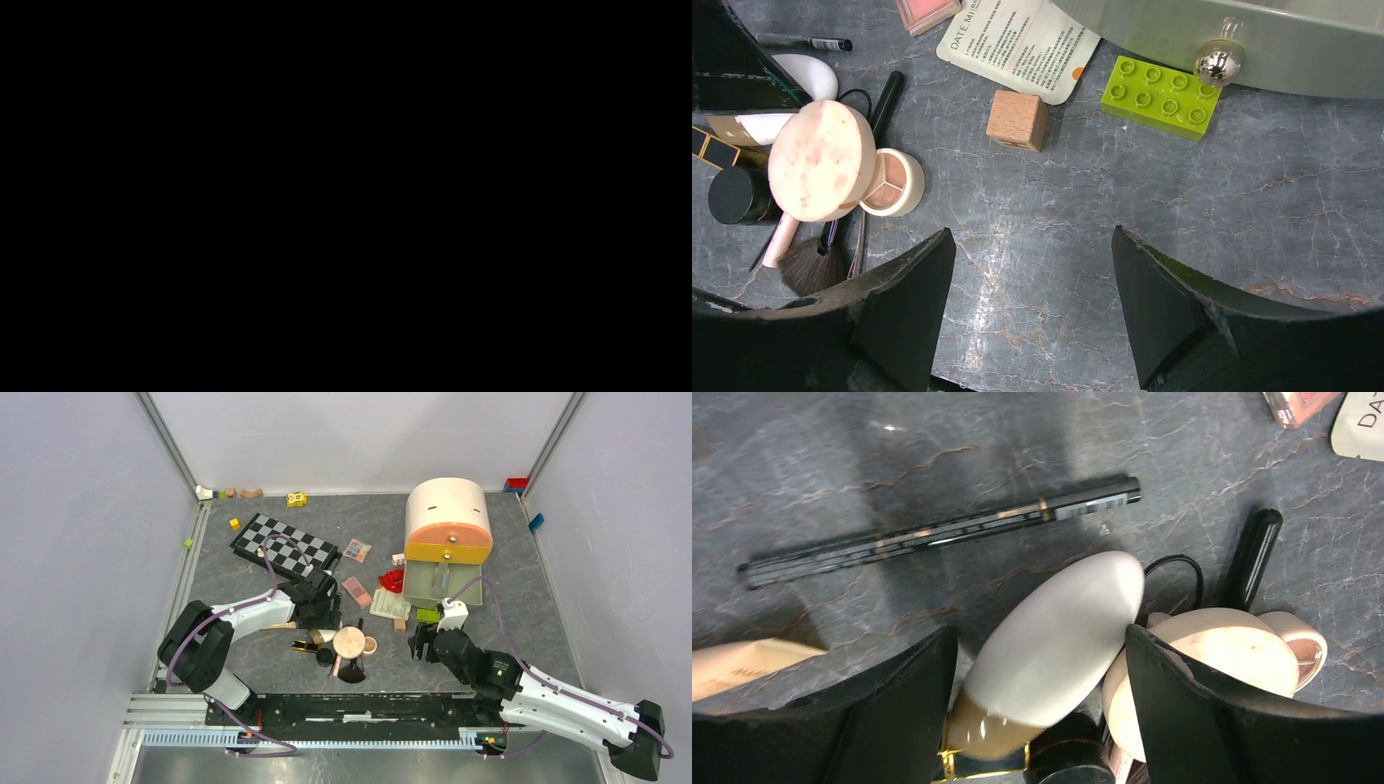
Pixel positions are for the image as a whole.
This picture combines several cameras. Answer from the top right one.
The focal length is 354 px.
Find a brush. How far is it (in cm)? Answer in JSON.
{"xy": [806, 269], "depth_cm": 26.5}
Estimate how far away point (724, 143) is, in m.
0.284
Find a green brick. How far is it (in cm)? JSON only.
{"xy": [1161, 96], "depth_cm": 20.8}
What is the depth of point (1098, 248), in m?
0.227
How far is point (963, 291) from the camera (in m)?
0.246
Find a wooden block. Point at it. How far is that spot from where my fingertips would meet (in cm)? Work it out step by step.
Where the fingertips would meet: pixel (1032, 237), depth ≈ 15.0 cm
Wooden block: pixel (1016, 120), depth ≈ 21.7 cm
Ahead = object depth - fingertip depth = 21.7 - 15.0 = 6.7 cm
Right of the fingertips ≈ -1.0 cm
Down from the fingertips ≈ -6.4 cm
Straight-line distance = √(ahead² + right² + down²) = √(6.7² + (-1.0)² + (-6.4)²) = 9.3 cm
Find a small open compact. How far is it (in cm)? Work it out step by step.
Pixel: (887, 184)
Edge pixels: (885, 216), (906, 153)
Span in pixels = √((906 - 885)² + (216 - 153)²) = 66 px
Real span ≈ 4.6 cm
Depth = focal length × real span / span in pixels = 354 × 4.6 / 66 = 24.7 cm
